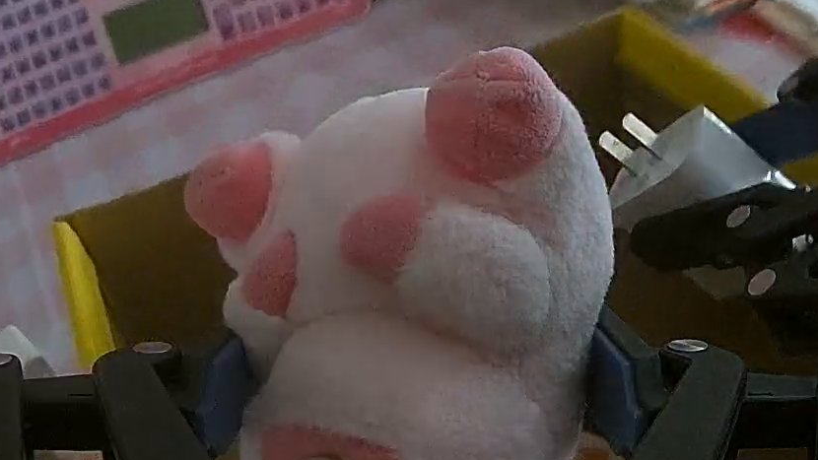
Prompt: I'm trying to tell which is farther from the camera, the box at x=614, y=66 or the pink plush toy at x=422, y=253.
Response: box

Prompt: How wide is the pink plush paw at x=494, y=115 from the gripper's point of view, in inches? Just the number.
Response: 0.8

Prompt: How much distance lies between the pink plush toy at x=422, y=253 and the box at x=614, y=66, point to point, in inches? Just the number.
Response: 8.9

